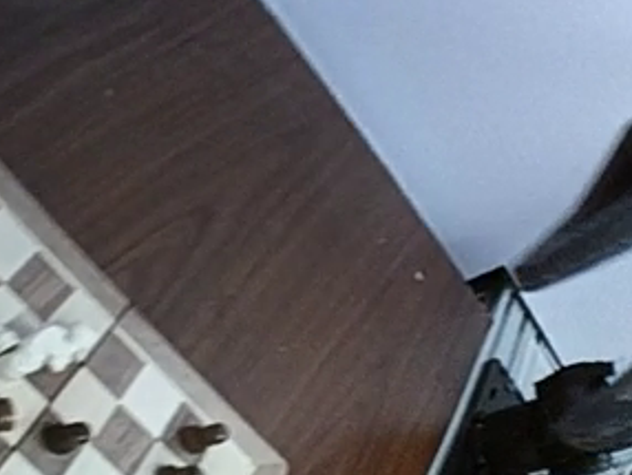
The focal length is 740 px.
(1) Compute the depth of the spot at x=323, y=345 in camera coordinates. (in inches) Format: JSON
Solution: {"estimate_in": 21.7}
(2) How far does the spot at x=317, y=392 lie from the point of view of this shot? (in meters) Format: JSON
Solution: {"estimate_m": 0.528}
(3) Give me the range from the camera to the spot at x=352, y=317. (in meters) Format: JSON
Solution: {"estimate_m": 0.593}
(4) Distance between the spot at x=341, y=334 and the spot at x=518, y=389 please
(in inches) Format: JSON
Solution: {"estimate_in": 9.9}
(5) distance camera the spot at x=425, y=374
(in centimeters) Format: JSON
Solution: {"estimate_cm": 63.2}
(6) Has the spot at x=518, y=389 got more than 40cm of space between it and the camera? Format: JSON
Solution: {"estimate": true}
